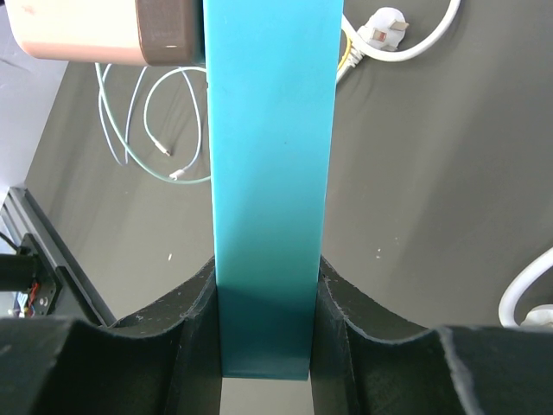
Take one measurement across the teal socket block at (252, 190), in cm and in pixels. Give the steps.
Actual size ≈ 3.0 cm
Edges: (212, 190), (326, 190)
Size in pixels = 326 - 212 = 114 px
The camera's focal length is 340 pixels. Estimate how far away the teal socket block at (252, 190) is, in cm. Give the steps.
Depth = focal length * actual size / size in pixels = 340 * 3.0 / 114 = 8.9 cm
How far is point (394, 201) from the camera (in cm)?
25.0
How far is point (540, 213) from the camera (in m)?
0.198
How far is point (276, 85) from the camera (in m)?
0.080
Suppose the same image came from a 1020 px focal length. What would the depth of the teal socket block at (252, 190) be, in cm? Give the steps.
Depth = focal length * actual size / size in pixels = 1020 * 3.0 / 114 = 26.8 cm
